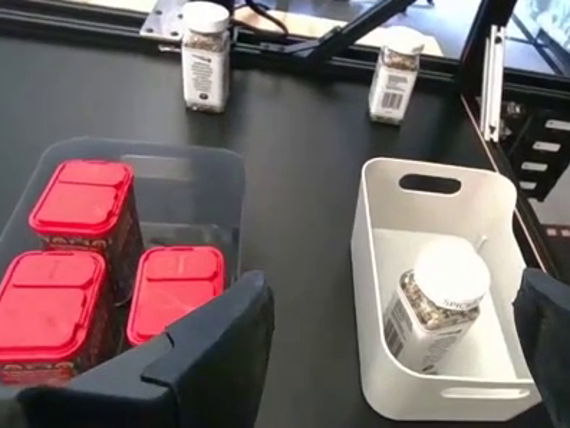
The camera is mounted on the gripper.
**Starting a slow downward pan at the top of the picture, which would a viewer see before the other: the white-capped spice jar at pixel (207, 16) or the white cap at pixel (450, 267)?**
the white-capped spice jar

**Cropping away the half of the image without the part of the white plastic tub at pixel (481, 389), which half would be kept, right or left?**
right

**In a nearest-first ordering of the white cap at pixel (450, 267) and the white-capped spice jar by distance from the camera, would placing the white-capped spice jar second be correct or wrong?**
correct

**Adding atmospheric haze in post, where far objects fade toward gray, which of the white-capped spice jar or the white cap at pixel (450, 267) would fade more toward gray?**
the white-capped spice jar

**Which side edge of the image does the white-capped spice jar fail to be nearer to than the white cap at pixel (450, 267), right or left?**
right

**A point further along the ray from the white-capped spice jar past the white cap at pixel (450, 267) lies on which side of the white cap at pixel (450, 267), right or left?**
right

